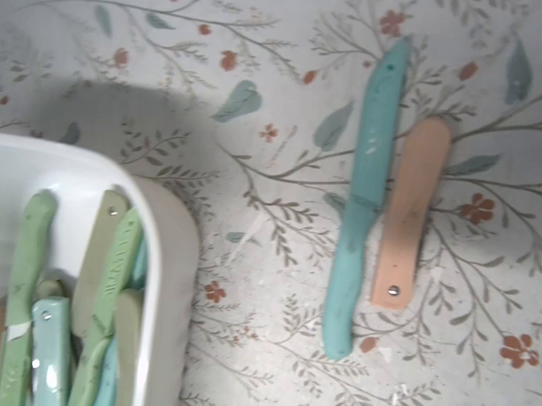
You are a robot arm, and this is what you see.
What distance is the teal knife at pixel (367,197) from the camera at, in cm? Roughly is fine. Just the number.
18

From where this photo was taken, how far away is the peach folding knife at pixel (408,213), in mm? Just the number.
178

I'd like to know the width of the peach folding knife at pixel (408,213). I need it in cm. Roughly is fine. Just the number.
2

